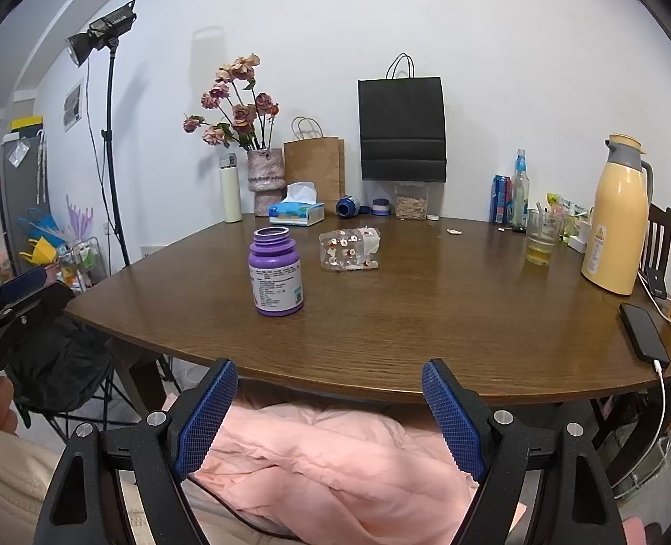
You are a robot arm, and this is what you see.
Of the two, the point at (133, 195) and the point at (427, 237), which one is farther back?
point at (133, 195)

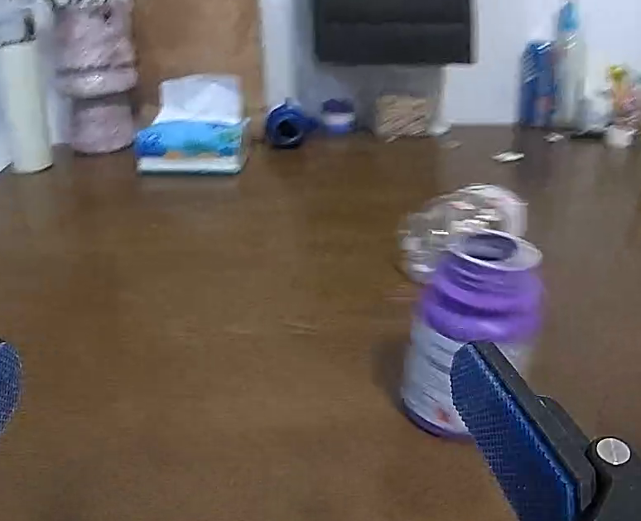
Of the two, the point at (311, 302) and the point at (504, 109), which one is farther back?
point at (504, 109)

